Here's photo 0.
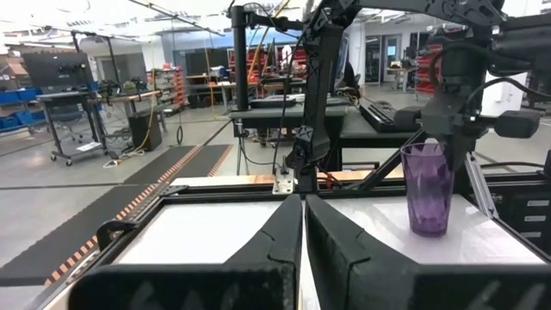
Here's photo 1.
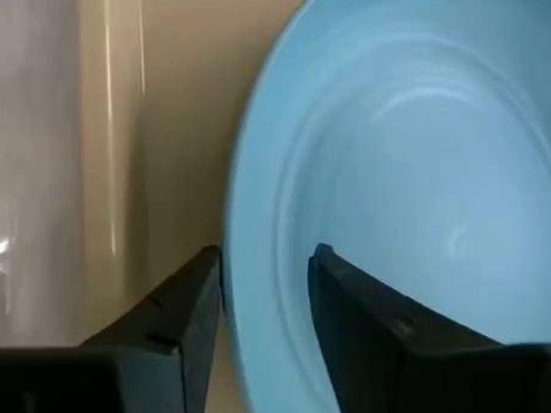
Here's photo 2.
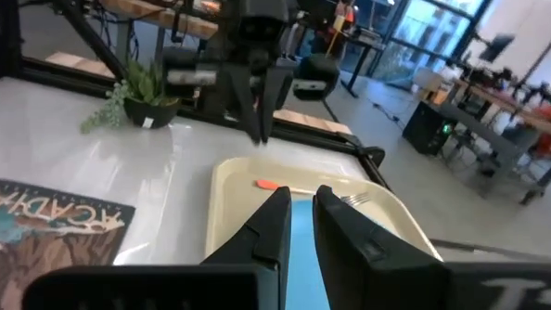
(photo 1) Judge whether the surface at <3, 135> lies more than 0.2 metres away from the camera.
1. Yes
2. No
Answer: 2
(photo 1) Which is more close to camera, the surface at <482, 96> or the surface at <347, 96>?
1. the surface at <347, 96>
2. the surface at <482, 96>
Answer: 1
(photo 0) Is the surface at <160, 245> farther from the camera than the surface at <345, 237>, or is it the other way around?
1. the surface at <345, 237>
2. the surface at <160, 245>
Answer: 2
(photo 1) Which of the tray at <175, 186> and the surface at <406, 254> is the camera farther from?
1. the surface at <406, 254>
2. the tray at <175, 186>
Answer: 1
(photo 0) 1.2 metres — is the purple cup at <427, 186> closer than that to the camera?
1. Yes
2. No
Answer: 1
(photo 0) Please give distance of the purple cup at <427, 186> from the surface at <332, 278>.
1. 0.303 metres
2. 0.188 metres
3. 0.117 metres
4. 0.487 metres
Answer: 4
